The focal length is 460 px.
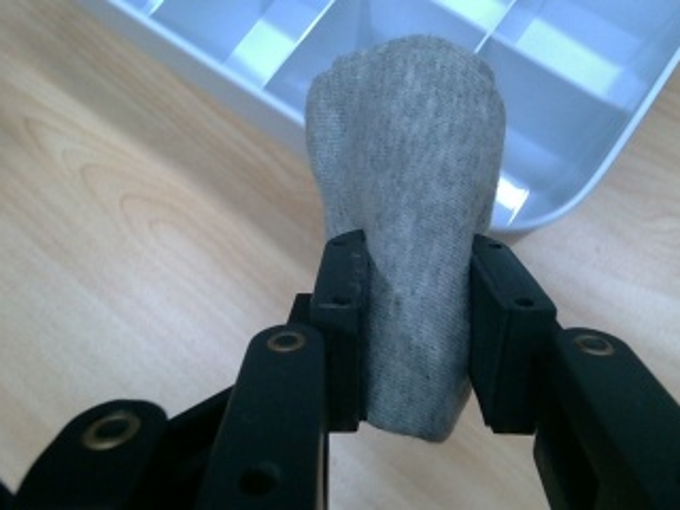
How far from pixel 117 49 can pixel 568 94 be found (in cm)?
23.8

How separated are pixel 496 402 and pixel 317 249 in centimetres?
16.0

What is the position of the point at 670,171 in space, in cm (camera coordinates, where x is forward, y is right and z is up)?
(21.3, 16.2, 4.1)

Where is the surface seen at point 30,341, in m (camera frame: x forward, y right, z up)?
(0.242, -0.154, -0.043)

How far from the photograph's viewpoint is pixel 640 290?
205 mm

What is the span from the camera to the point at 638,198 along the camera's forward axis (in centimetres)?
21.2

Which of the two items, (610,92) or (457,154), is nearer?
(457,154)

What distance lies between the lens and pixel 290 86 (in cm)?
20.1

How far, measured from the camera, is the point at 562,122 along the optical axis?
186 mm

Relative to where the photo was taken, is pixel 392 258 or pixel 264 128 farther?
pixel 264 128

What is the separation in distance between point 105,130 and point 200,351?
13.2 centimetres

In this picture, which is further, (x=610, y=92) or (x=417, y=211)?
(x=610, y=92)

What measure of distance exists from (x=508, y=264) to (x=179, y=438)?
0.061m

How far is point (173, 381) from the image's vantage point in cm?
22.8

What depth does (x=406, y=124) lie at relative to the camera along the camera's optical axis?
8.6 centimetres

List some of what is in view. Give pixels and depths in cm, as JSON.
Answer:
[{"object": "rolled grey cloth", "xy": [409, 224], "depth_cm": 8.5}]

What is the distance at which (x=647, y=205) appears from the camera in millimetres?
212

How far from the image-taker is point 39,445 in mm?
232
